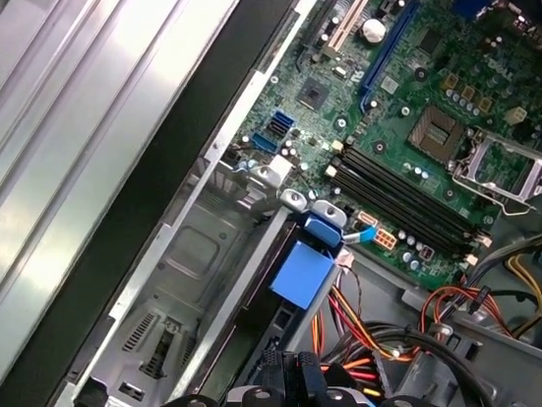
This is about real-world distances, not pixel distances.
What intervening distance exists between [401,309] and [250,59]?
26.6cm

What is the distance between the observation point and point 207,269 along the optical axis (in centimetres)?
32.3

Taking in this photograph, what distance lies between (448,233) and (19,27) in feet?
1.300

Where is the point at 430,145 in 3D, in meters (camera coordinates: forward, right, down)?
(0.337, 0.137, -0.050)

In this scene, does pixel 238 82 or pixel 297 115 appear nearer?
pixel 238 82

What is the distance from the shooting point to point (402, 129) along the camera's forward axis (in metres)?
0.337

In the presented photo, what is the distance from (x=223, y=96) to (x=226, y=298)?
9.0cm

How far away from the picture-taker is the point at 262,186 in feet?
0.641

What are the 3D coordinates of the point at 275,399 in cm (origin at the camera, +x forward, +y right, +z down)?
(10.4, 0.1, 5.4)

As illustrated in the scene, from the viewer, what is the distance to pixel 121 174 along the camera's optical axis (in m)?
0.324

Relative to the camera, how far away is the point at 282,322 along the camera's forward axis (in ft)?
0.600

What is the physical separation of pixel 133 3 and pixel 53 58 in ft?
0.265

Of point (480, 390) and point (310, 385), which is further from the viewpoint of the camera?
point (480, 390)

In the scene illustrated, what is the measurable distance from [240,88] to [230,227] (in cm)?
17.8

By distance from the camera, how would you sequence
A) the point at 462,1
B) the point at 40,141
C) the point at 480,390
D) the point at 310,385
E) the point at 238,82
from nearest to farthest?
the point at 310,385
the point at 238,82
the point at 480,390
the point at 40,141
the point at 462,1

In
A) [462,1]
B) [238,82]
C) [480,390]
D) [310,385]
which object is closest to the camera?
[310,385]

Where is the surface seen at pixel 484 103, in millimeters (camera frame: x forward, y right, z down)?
(340, 185, -86)

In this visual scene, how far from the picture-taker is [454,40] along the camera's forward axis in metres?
0.347

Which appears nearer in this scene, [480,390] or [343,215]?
[343,215]

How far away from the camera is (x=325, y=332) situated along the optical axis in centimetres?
32.2

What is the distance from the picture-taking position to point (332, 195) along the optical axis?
12.62 inches

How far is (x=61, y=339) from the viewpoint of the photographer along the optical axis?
0.485 ft

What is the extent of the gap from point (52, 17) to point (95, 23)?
0.034 m
